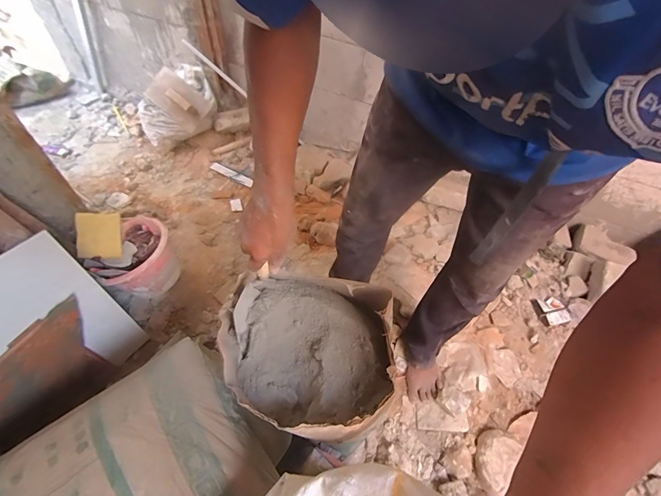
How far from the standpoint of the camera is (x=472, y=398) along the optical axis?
0.945 m

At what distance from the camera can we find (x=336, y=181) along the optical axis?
1.449m

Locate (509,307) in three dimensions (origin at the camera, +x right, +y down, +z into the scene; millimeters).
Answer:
(613, 205, 1134)

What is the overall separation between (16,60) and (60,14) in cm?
31.8

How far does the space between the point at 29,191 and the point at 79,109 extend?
41.69 inches

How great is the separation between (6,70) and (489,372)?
2.326 m

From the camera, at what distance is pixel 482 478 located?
833 mm

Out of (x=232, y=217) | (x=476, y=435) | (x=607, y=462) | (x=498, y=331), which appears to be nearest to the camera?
(x=607, y=462)

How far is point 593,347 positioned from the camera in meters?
0.288

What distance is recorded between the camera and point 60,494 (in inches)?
18.62

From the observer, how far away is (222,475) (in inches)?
20.24

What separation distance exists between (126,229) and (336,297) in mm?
721

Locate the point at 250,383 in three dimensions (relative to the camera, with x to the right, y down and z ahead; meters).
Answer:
(-0.126, 0.214, 0.524)

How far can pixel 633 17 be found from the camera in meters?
0.161

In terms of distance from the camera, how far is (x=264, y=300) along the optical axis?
0.574m

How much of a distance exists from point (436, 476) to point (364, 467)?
0.565m

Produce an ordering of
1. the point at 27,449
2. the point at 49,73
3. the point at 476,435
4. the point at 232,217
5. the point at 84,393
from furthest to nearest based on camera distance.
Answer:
1. the point at 49,73
2. the point at 232,217
3. the point at 476,435
4. the point at 84,393
5. the point at 27,449

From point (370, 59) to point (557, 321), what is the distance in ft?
3.636

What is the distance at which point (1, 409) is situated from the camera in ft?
2.230

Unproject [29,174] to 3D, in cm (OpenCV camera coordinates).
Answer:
(-77.6, -18.9, 85.5)

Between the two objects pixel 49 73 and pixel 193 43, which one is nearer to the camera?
pixel 193 43

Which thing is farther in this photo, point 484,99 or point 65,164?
point 65,164
